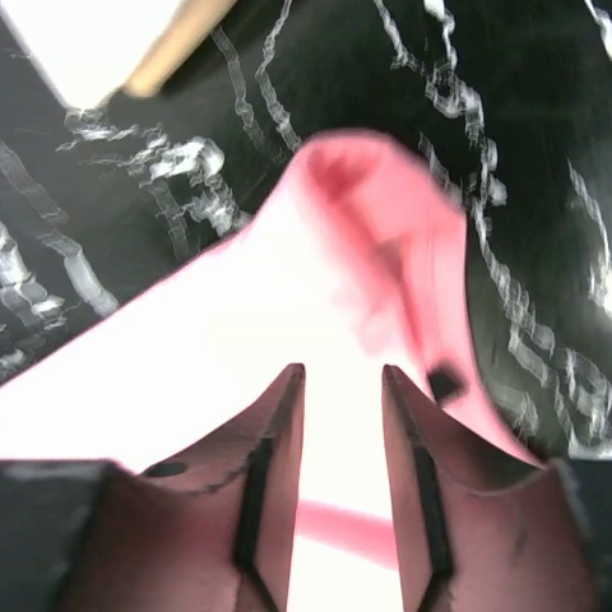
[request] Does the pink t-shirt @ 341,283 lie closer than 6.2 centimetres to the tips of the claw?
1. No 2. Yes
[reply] 2
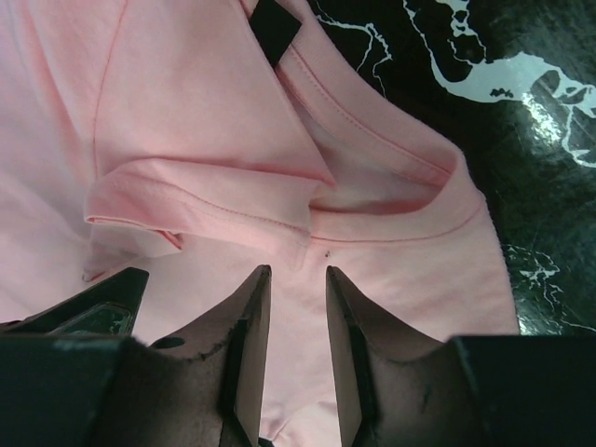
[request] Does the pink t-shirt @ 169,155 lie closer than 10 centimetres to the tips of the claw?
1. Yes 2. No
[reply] 1
